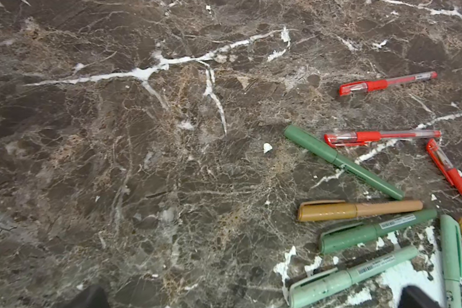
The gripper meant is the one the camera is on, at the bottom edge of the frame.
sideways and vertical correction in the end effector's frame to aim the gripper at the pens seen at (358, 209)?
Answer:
right by 4.2 in / down by 4.3 in
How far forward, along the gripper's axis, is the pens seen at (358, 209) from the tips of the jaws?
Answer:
6.6 in
